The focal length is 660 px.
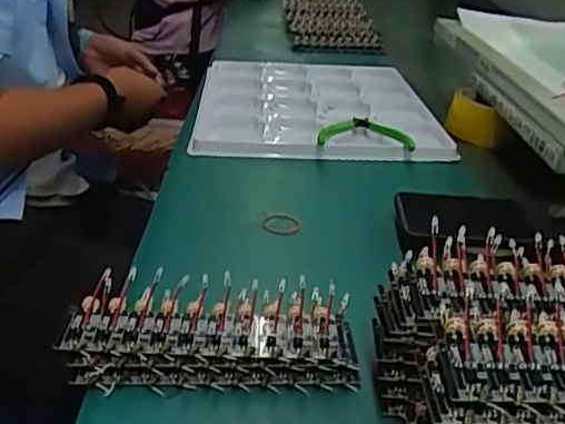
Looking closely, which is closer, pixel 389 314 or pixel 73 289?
pixel 389 314

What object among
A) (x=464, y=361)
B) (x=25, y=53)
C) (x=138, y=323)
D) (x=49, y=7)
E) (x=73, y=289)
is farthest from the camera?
(x=49, y=7)

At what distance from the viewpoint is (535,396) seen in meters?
0.296

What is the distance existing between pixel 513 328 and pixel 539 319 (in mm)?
20

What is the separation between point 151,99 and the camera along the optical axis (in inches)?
38.56

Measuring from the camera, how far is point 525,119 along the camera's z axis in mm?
719

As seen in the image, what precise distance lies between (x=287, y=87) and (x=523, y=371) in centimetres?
72.9

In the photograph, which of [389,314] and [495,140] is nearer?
[389,314]

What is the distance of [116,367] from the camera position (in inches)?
14.74

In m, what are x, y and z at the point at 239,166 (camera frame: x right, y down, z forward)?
(-0.044, -0.047, 0.682)

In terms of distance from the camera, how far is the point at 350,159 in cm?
70.4

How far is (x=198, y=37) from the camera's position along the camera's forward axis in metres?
1.771

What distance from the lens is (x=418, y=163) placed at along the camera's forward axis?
0.703 metres

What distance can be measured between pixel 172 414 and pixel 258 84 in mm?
640

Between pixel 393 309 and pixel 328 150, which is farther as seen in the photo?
pixel 328 150

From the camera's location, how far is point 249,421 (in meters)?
0.361

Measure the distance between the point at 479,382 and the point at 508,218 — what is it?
32.4 centimetres

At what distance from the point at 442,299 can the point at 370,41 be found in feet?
3.332

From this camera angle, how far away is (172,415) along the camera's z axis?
365 mm

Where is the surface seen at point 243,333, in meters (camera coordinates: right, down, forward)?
(-0.023, 0.072, 0.394)

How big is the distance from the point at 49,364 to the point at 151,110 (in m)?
0.415

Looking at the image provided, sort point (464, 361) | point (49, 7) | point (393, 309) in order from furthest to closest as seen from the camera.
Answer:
point (49, 7)
point (393, 309)
point (464, 361)

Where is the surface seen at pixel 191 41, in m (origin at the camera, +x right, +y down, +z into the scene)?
(-0.240, -0.451, 1.768)
